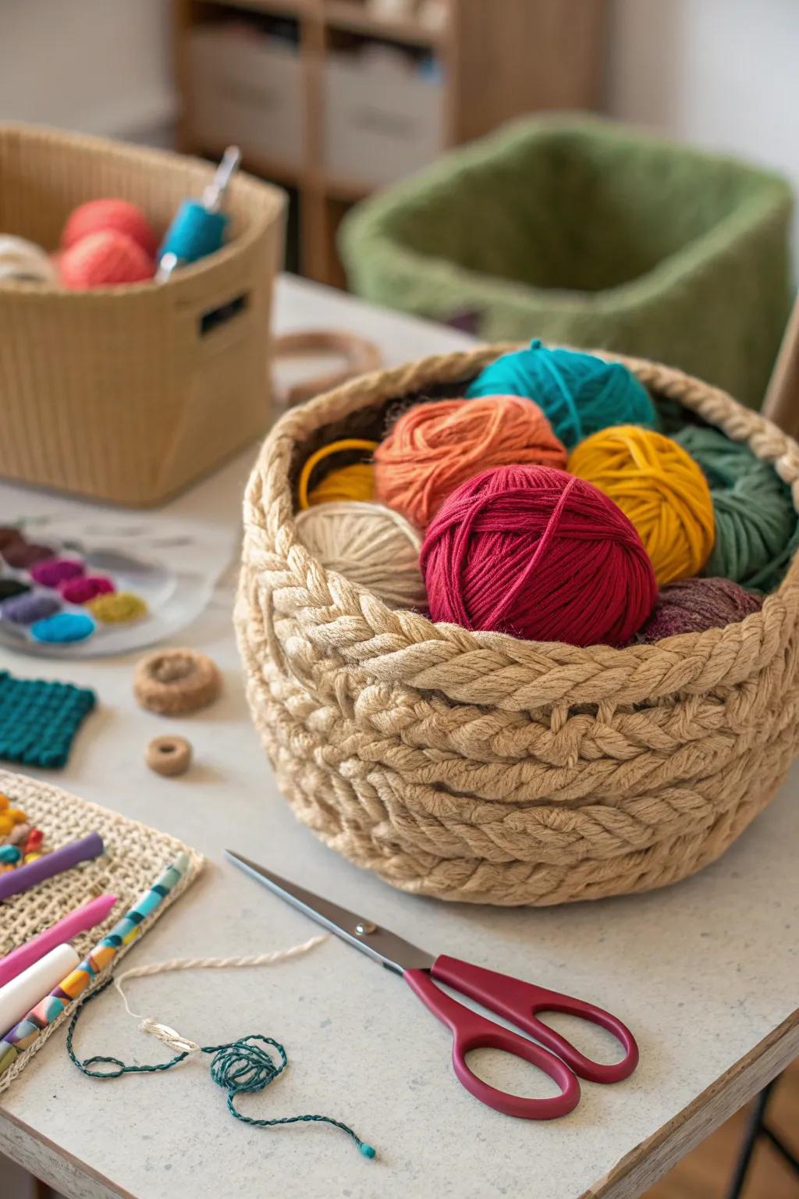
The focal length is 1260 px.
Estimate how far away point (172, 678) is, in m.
0.685
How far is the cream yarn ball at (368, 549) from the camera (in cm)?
56.2
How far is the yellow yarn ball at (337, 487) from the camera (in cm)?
62.6
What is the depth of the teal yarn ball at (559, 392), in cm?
63.9
